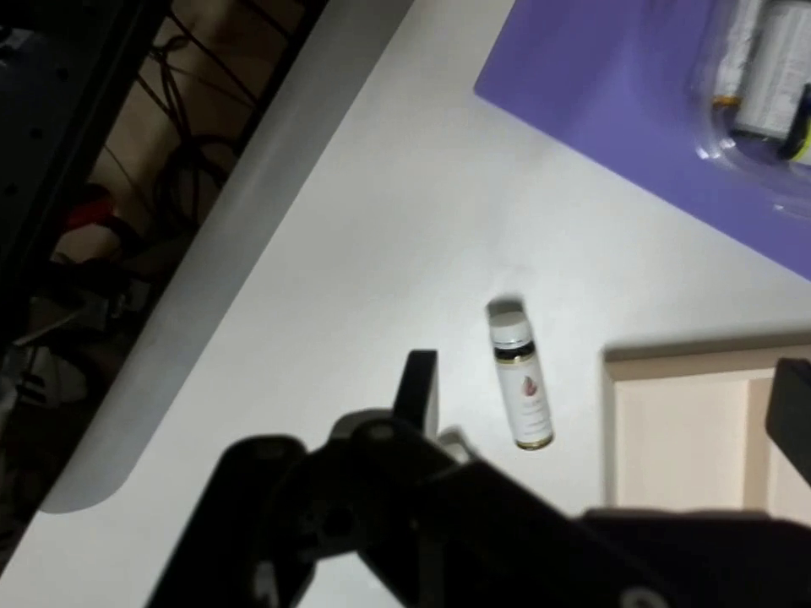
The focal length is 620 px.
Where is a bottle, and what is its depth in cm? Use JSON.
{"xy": [508, 326], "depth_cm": 33.1}
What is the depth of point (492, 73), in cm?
30.9
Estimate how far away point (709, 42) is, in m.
0.305
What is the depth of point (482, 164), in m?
0.323
